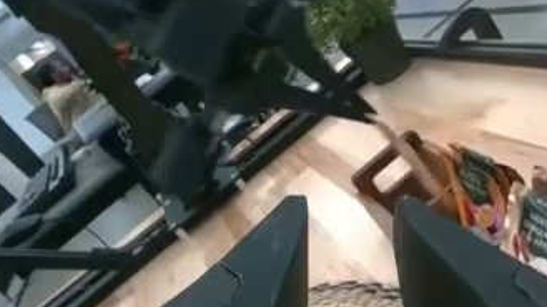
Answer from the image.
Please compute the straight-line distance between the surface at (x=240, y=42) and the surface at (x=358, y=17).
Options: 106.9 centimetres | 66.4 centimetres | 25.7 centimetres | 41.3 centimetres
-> 41.3 centimetres
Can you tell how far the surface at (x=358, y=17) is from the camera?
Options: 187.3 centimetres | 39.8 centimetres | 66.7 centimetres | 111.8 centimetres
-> 66.7 centimetres
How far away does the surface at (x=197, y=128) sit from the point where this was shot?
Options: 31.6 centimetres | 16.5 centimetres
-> 31.6 centimetres
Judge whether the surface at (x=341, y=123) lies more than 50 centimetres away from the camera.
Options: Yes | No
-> Yes
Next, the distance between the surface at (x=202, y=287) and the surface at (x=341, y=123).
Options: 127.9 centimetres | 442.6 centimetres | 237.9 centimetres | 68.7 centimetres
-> 68.7 centimetres
